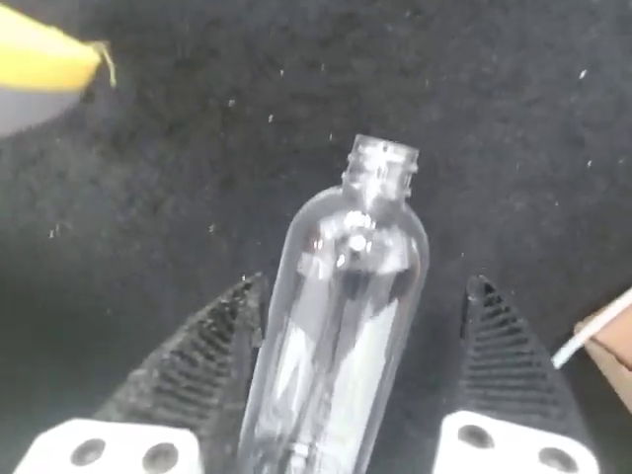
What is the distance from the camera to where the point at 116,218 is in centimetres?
14.9

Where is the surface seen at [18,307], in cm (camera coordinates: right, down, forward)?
(-10.1, 2.7, 15.6)

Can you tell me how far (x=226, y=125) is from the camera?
0.142 metres

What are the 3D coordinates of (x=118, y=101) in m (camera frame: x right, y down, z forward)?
(-0.060, -0.041, 0.141)

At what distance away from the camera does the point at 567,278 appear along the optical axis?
14.9cm

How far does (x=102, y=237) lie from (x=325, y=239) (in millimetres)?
78

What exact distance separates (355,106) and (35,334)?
0.444ft

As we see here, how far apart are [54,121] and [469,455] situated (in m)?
0.147

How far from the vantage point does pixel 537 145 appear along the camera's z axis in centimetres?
14.1

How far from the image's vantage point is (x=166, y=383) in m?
0.100

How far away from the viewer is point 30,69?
3.32 inches

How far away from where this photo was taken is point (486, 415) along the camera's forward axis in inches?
3.73

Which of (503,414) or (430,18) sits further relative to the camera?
(430,18)

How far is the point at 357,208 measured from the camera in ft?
0.426

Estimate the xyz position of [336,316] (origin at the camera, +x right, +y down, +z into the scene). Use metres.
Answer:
(0.008, 0.025, 0.129)

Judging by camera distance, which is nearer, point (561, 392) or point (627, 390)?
point (561, 392)

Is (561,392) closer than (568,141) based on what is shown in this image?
Yes

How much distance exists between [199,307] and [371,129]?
3.27 inches

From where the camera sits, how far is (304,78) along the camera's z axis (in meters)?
0.138

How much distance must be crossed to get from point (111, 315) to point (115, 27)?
0.094 meters

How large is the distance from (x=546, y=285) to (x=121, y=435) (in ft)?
0.435
